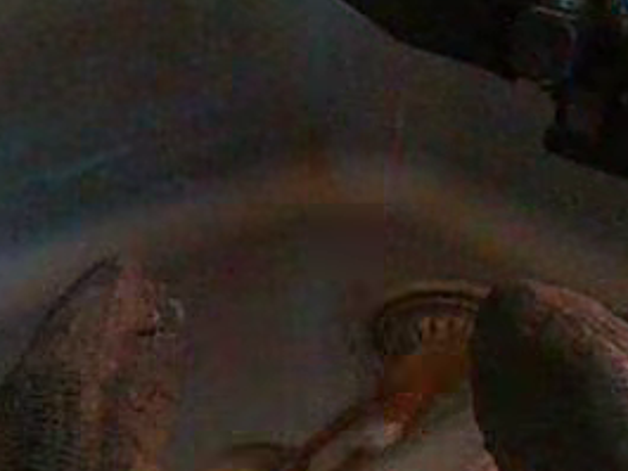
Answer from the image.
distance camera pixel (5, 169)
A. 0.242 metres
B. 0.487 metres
B

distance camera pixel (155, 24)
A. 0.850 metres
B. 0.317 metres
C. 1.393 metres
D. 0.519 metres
D

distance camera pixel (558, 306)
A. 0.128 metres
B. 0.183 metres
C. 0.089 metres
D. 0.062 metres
C

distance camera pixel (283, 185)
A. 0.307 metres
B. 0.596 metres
B

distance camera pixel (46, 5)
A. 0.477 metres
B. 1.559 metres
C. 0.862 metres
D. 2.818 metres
A

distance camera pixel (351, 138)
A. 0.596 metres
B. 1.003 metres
A

